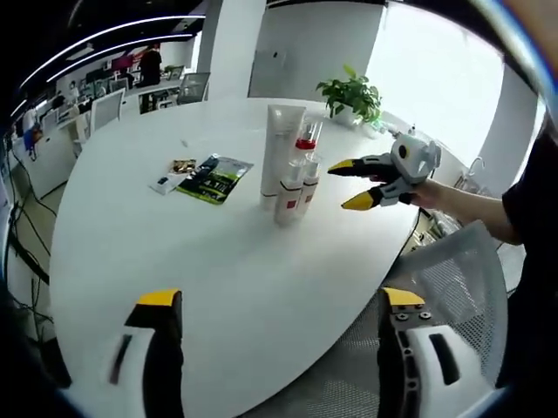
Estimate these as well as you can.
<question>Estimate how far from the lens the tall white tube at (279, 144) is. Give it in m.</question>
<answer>0.254 m</answer>
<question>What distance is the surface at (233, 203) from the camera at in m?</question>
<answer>0.335 m</answer>
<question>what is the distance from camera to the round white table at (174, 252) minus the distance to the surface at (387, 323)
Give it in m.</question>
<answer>0.172 m</answer>
